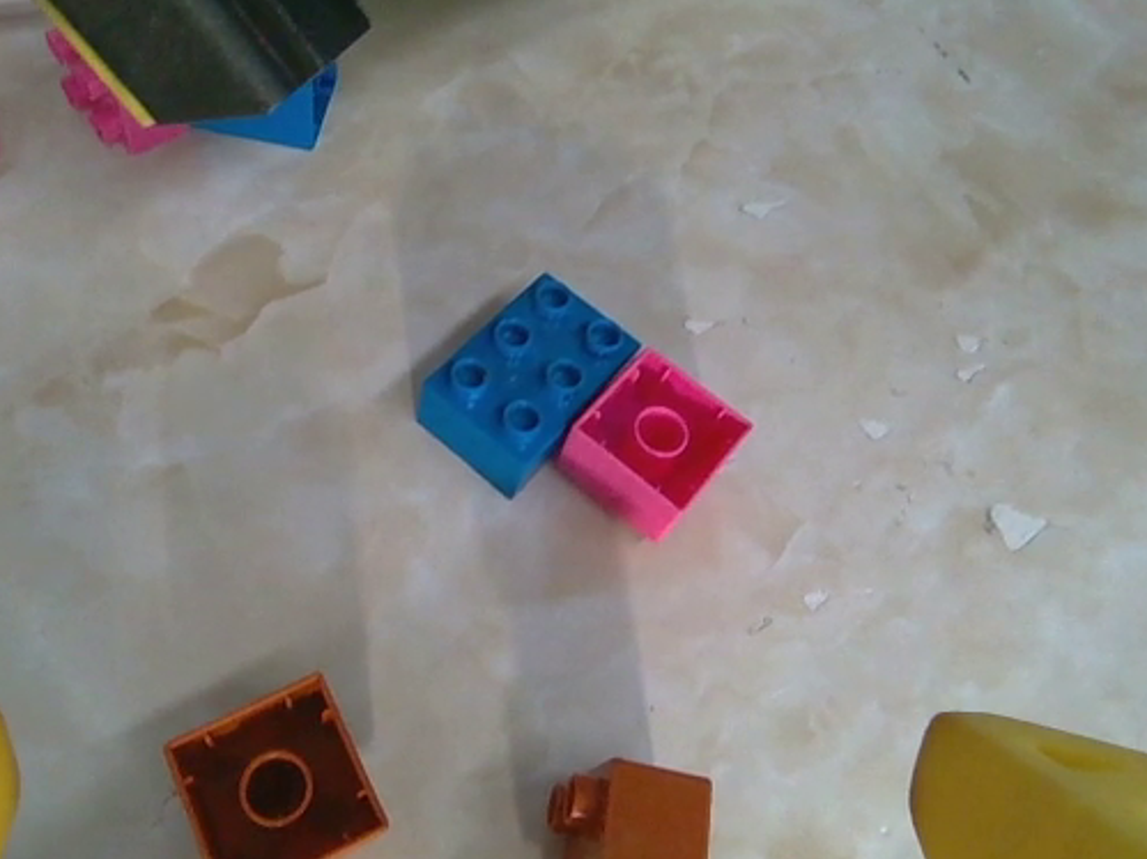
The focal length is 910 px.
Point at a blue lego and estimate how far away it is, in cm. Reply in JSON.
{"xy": [513, 389], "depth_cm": 21.5}
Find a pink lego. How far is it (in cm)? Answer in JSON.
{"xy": [658, 435], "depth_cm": 21.2}
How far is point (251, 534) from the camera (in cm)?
21.0
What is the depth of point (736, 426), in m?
0.21
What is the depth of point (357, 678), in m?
0.20
